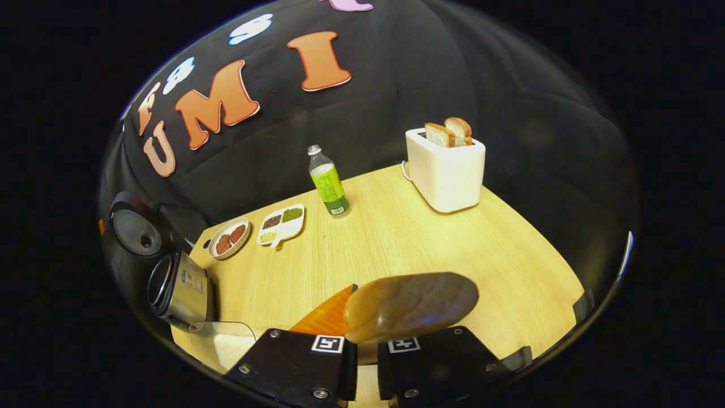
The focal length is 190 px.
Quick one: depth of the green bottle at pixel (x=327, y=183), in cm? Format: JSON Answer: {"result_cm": 40.2}
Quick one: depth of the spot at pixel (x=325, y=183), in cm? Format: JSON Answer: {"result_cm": 40.1}
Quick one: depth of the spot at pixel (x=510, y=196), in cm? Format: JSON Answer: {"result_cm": 56.4}
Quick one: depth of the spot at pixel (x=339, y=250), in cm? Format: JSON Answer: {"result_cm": 36.6}
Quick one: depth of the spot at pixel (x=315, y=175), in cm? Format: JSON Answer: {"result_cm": 39.1}
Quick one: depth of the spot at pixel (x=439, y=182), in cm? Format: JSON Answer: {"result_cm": 32.0}
